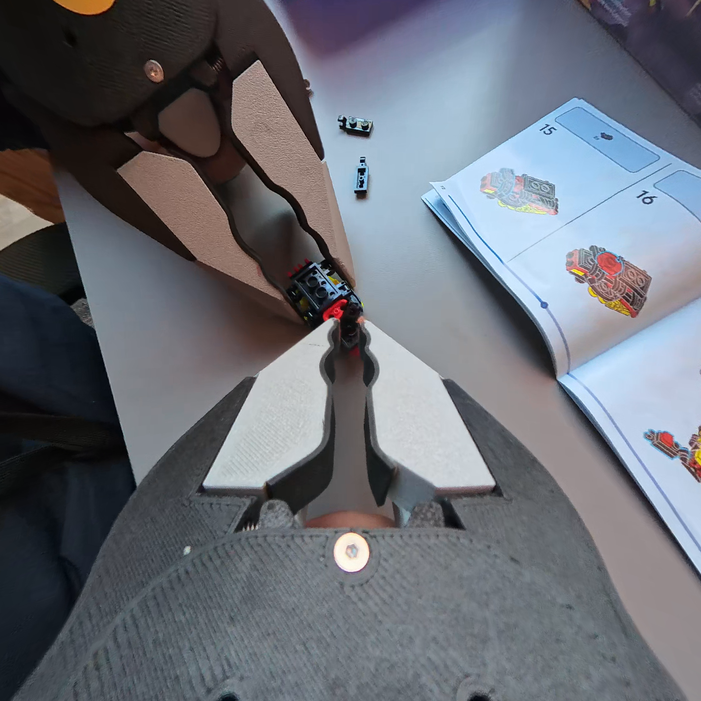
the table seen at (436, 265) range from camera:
17.1 cm
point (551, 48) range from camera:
17.7 cm
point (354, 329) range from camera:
15.6 cm
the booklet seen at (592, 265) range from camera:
13.8 cm
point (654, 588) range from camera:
13.4 cm
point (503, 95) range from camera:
17.8 cm
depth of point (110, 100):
10.3 cm
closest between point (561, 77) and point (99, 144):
point (99, 144)
